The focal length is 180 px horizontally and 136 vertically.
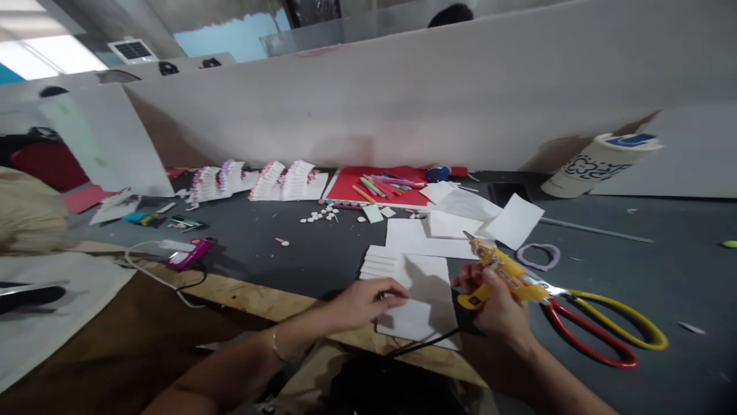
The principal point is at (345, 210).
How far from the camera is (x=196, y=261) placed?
45.4 centimetres

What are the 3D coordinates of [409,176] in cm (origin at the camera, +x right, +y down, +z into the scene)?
(20.7, -14.8, 58.8)

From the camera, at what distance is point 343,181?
62.3cm

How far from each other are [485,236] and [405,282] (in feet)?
0.726

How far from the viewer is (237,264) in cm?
45.2

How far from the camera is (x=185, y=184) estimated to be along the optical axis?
838 mm

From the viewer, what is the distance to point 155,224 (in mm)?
622

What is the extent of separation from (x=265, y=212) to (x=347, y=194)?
10.90 inches

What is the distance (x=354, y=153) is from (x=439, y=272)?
1.648ft

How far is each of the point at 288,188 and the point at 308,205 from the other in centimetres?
11.7

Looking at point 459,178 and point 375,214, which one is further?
point 459,178

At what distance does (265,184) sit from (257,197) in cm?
6.6

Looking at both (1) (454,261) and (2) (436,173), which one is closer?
(1) (454,261)

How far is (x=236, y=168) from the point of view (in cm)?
72.1

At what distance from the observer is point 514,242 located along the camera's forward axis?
0.384 meters

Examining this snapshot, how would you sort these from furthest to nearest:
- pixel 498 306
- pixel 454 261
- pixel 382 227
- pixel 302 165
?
pixel 302 165
pixel 382 227
pixel 454 261
pixel 498 306

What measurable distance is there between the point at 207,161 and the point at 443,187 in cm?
95.0

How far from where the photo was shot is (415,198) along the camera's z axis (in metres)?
0.520

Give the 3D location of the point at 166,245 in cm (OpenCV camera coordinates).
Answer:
(-42.4, 10.7, 42.6)

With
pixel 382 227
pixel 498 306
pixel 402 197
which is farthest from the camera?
pixel 402 197

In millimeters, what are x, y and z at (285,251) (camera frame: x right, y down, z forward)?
(-154, 138, 459)

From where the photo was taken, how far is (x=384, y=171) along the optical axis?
2.064ft
